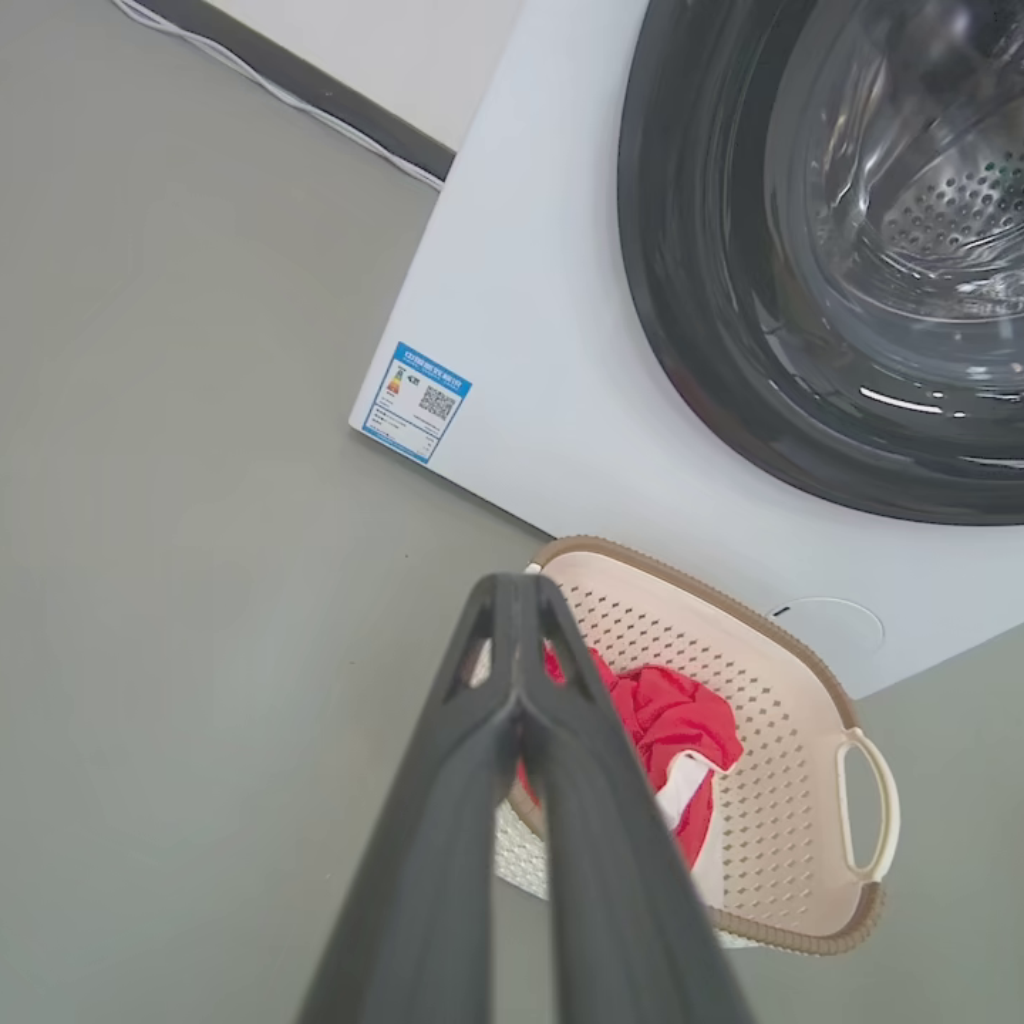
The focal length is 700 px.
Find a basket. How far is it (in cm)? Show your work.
Position in the image: (798, 905)
Opposite edges: (654, 560), (853, 947)
Apparent size = √((853 - 654)² + (947 - 560)²) = 435 px
Actual size ≈ 30.2 cm
Depth = focal length · actual size / apparent size = 700 · 30.2 / 435 = 48.6 cm
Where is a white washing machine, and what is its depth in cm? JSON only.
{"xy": [919, 289], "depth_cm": 50.4}
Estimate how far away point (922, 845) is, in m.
0.766
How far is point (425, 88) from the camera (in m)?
1.137
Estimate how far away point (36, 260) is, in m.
0.667
